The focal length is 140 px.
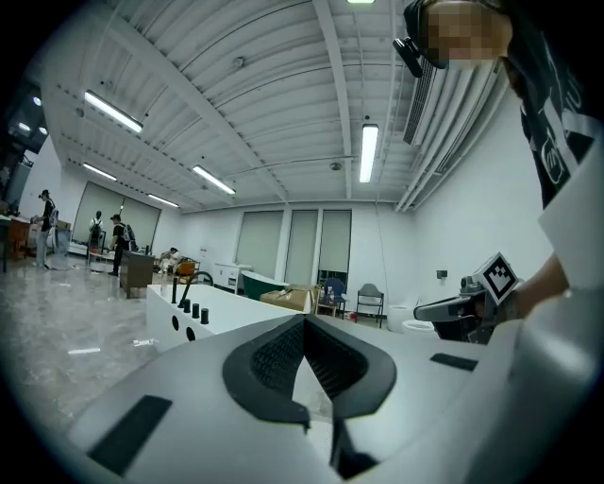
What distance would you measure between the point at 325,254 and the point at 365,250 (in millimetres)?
1039

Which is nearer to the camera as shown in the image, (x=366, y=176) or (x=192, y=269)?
(x=366, y=176)

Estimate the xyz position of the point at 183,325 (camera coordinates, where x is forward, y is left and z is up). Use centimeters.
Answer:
(68.6, 75.8, -52.6)

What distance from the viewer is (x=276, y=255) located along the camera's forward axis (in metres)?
4.08

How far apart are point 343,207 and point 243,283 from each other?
3433 millimetres

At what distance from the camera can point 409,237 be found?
2958 mm

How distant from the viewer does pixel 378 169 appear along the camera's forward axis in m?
2.41

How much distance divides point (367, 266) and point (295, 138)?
9.975ft

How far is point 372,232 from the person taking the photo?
3300 mm

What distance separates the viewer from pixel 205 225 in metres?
5.08

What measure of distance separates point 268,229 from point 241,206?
143.5 centimetres

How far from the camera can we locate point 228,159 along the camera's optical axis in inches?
101.35

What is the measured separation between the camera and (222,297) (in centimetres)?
130.3

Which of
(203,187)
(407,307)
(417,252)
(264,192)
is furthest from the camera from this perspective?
(264,192)

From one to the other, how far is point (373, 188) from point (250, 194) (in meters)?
3.48

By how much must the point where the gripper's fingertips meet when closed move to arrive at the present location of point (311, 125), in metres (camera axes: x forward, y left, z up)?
(1.636, -0.149, 1.811)

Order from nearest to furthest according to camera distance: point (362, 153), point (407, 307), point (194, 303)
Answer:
point (194, 303), point (362, 153), point (407, 307)

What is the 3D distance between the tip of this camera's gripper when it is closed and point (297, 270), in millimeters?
3808

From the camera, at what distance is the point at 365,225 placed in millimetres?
3381

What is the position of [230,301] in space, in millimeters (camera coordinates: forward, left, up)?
(1239, 680, -550)

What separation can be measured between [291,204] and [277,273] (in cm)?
206.8

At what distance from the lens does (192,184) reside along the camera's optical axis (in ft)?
11.58

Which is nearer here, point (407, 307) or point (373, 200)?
point (407, 307)

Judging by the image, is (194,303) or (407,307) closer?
(194,303)

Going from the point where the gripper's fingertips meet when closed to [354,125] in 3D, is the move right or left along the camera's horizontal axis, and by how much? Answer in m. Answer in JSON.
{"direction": "right", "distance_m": 0.750}

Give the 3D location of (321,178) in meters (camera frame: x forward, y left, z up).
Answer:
(3.062, -0.457, 1.504)

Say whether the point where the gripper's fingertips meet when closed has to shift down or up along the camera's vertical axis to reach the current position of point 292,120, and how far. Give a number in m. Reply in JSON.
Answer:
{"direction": "up", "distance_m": 1.851}
